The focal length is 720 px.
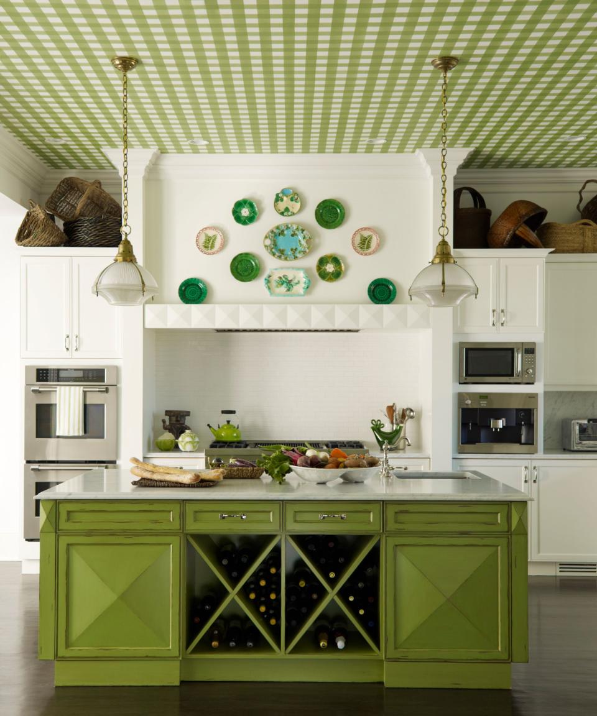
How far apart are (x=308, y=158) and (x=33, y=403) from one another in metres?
2.86

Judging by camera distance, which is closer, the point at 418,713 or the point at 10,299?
the point at 418,713

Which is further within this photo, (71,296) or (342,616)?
(71,296)

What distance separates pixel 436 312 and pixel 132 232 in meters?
2.48

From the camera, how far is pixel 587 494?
556 centimetres

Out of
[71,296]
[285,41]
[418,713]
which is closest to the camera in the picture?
[418,713]

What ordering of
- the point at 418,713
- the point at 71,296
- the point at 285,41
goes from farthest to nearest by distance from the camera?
the point at 71,296, the point at 285,41, the point at 418,713

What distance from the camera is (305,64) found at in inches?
159

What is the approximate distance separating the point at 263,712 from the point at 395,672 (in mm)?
674

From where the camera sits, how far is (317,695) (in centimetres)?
337

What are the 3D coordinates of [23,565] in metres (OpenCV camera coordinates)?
(-2.12, 1.61, 5.54)

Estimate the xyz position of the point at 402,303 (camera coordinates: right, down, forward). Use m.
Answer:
(0.83, -0.43, 5.73)

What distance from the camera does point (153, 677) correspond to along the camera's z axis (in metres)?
3.46

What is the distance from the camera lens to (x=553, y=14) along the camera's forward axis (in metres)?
3.50

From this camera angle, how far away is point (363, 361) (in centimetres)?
622

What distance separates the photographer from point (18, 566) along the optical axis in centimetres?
577

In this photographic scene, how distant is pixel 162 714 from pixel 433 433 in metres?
3.07

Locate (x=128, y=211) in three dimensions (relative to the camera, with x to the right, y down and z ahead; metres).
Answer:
(-1.34, -1.15, 5.64)

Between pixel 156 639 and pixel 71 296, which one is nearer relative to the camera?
pixel 156 639

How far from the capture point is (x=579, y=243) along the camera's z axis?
577cm

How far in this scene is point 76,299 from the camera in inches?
219

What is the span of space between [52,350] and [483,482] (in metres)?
3.44

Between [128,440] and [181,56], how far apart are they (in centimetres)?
289
